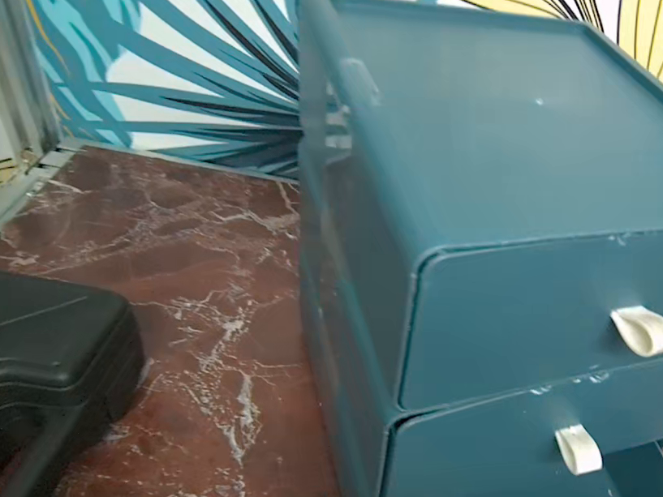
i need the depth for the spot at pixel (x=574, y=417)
Roughly 0.233 m from the viewpoint.
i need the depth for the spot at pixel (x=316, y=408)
Roughly 0.387 m from the viewpoint.
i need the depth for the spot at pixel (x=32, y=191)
Roughly 0.569 m from the viewpoint.
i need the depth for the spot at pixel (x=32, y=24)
Roughly 0.611 m from the viewpoint.
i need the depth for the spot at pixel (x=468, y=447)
Roughly 0.224 m from the viewpoint.
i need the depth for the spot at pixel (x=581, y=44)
Roughly 0.310 m from the viewpoint.
